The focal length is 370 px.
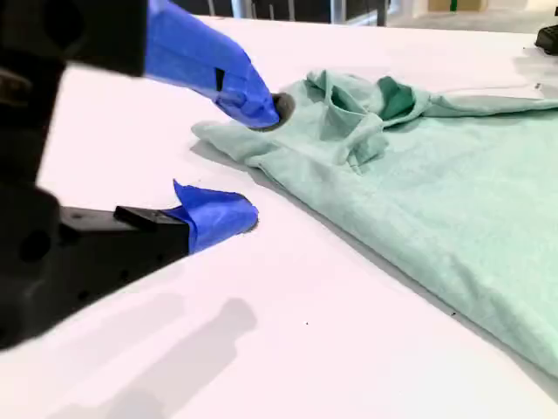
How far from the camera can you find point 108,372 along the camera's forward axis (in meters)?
0.152

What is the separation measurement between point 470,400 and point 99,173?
0.878 feet

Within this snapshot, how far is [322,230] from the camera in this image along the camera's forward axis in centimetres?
21.1

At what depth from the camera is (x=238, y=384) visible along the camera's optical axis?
0.144 metres

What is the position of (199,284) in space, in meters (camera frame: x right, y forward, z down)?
(-0.049, 0.184, 0.044)

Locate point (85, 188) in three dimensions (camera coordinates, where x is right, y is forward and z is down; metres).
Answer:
(-0.145, 0.261, -0.010)

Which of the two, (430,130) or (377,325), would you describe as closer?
(377,325)

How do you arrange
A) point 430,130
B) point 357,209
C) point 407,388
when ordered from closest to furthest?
point 407,388, point 357,209, point 430,130

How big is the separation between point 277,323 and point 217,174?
0.138m

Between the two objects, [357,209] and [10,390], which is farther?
[357,209]

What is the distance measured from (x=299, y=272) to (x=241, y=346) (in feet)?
0.154

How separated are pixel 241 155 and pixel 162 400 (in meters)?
0.179

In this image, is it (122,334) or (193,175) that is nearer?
(122,334)

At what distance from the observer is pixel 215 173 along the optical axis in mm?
267

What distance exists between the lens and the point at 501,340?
0.151 metres

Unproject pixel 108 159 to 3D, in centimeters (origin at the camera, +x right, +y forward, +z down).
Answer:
(-14.6, 29.2, -3.6)

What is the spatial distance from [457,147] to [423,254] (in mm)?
133

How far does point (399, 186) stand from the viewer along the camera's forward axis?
24.3 cm

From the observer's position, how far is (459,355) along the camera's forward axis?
0.149 meters

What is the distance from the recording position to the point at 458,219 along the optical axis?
0.692 ft

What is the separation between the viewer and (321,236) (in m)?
0.207

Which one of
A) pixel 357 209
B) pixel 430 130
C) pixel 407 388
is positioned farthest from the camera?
pixel 430 130

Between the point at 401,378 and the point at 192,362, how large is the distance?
3.21 inches
